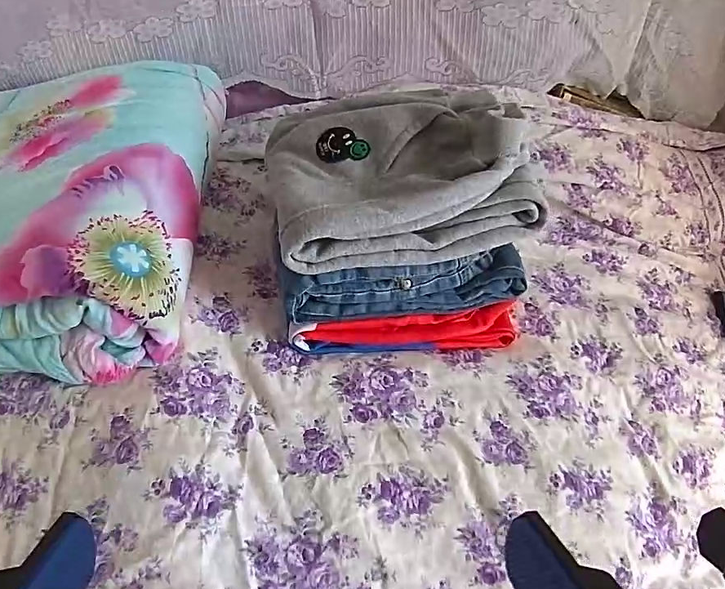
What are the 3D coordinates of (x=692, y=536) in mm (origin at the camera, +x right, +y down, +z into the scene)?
(324, 207, 362)

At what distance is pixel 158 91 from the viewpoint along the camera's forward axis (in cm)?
52.8

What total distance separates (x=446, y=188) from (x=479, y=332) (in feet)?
0.506

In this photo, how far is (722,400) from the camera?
478 millimetres

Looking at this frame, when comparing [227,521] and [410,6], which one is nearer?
[227,521]

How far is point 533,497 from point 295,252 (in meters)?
0.274

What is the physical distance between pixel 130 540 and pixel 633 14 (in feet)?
2.794

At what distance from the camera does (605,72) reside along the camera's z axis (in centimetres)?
64.9

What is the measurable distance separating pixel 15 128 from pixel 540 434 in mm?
643

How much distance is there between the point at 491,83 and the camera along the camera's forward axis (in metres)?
0.661

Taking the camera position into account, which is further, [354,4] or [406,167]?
[354,4]

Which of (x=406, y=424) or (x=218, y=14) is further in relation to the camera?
(x=218, y=14)

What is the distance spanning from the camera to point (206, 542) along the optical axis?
0.305m

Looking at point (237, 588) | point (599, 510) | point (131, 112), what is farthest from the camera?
point (131, 112)

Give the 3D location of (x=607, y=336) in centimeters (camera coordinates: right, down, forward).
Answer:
(27.4, 3.6, 51.5)

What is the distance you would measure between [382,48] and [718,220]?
57.4 centimetres

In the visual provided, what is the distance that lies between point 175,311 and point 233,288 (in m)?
0.105

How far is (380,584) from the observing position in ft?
1.014

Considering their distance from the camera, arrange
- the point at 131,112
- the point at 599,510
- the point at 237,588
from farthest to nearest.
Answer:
the point at 131,112, the point at 599,510, the point at 237,588

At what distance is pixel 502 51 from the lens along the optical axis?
62.2 centimetres

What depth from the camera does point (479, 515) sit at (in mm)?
357

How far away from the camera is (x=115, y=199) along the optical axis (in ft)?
1.287

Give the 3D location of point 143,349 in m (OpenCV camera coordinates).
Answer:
(-0.183, 0.042, 0.391)
